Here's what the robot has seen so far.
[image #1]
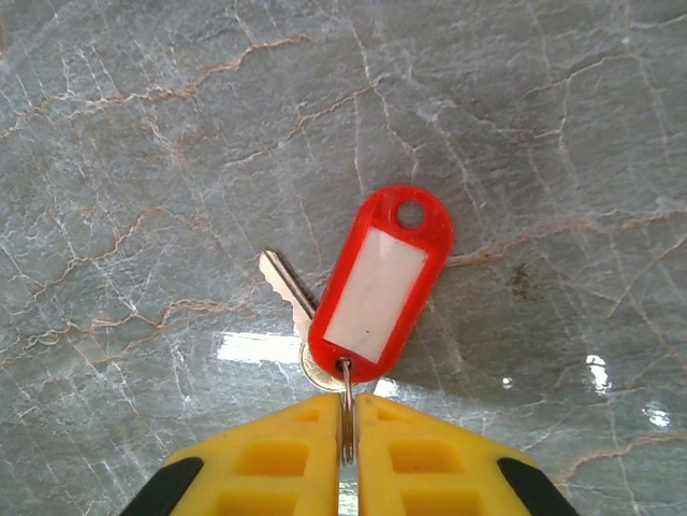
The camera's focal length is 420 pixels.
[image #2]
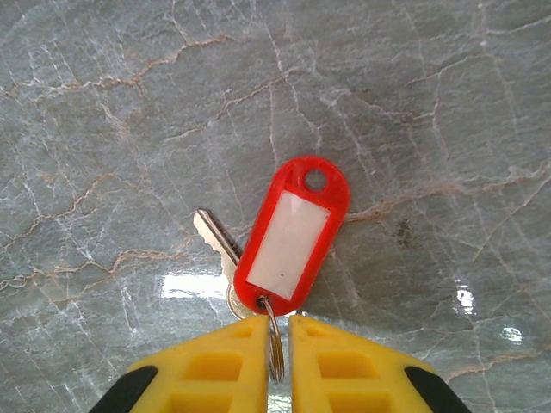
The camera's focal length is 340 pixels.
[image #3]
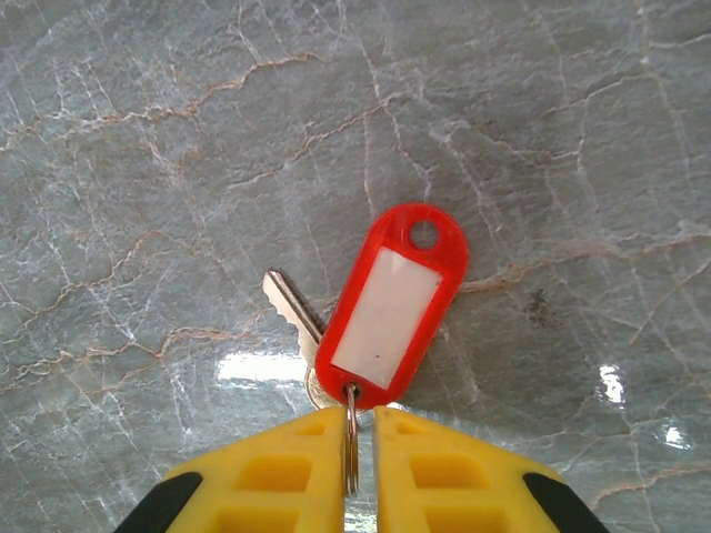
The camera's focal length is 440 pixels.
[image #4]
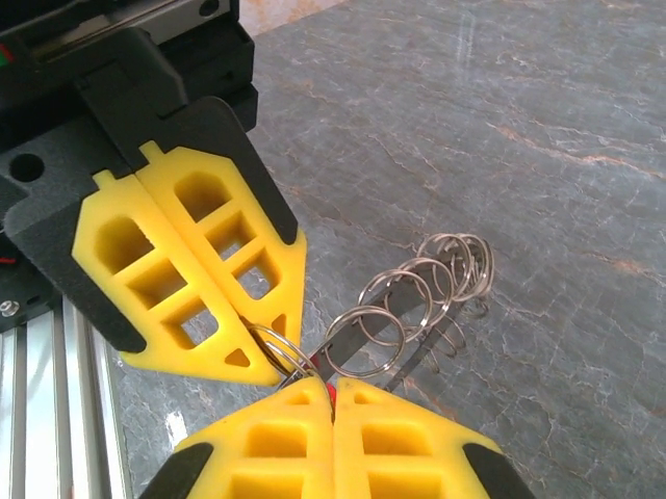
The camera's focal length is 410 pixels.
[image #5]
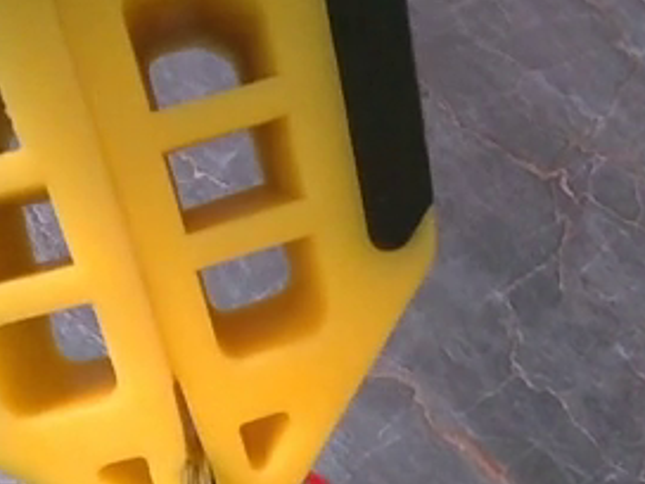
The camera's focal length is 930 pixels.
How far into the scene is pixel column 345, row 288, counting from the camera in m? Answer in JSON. {"result_m": 0.086}
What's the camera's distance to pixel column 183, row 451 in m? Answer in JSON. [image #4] {"result_m": 0.062}
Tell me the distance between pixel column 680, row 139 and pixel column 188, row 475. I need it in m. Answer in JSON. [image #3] {"result_m": 0.097}
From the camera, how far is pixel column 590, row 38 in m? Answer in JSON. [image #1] {"result_m": 0.074}
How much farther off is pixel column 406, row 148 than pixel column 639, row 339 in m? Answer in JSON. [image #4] {"result_m": 0.139}
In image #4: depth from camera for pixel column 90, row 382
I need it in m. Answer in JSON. {"result_m": 0.294}
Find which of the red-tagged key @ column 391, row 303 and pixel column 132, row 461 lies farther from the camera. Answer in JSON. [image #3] {"result": "pixel column 132, row 461"}
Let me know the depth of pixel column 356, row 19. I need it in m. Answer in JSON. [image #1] {"result_m": 0.083}
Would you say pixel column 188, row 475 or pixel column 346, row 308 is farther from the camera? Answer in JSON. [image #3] {"result": "pixel column 346, row 308"}
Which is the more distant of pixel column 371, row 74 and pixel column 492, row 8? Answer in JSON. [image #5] {"result": "pixel column 492, row 8"}
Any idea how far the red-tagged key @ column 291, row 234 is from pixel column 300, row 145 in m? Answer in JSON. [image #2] {"result_m": 0.024}
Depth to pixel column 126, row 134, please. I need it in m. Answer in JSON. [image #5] {"result_m": 0.076}
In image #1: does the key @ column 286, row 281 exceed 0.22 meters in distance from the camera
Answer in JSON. {"result": false}
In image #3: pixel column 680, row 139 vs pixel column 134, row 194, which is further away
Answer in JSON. {"result": "pixel column 134, row 194"}
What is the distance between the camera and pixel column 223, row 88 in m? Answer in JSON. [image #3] {"result_m": 0.092}
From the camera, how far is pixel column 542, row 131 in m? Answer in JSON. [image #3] {"result_m": 0.080}
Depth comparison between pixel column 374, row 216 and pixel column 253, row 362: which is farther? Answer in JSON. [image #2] {"result": "pixel column 374, row 216"}
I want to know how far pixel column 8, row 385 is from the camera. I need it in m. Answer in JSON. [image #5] {"result_m": 0.083}
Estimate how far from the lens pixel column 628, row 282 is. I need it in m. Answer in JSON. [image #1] {"result_m": 0.083}
